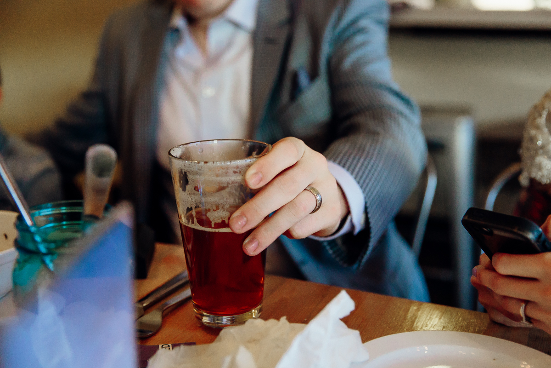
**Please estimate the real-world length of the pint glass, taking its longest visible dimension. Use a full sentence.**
Along its longest axis, the pint glass measures 15.2 cm.

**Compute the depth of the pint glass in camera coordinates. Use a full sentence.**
The distance from the camera to the pint glass is 54.8 cm.

